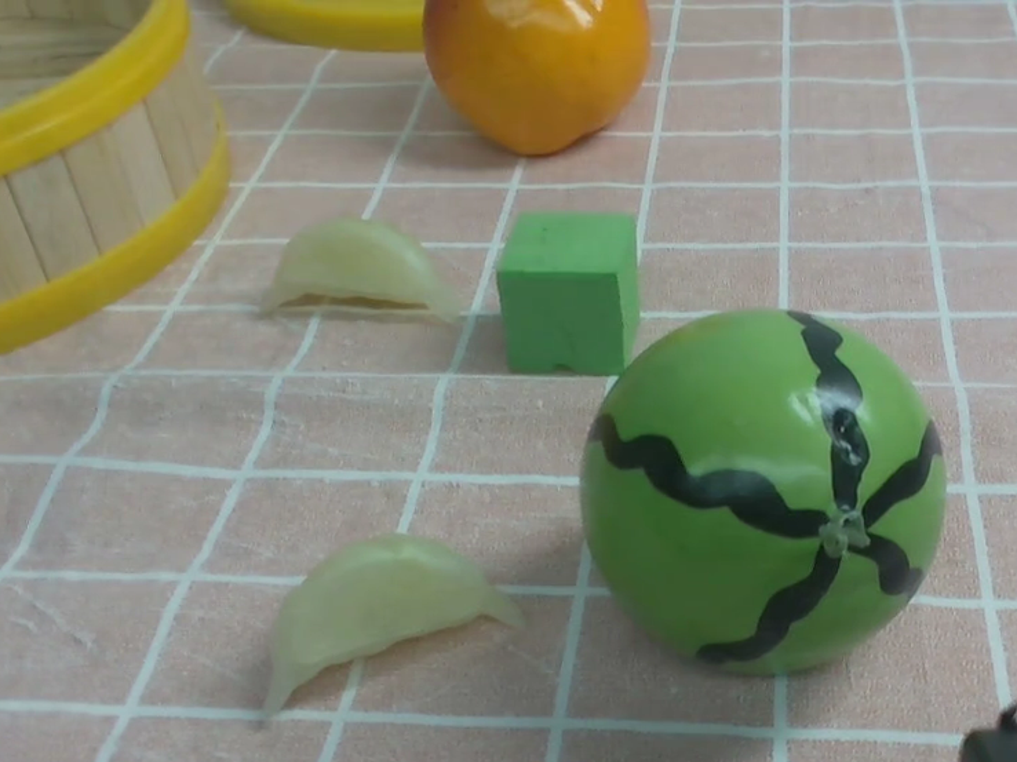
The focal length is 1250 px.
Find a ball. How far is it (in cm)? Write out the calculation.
Pixel: (764, 459)
Opposite edges: (580, 492), (944, 492)
Size in pixels = 944 - 580 = 364 px
Real size ≈ 7.3 cm
Distance from the camera = focal length * real size / size in pixels = 1250 * 7.3 / 364 = 25.1 cm
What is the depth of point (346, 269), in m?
0.392
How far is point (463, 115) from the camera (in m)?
0.458
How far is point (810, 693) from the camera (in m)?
0.273
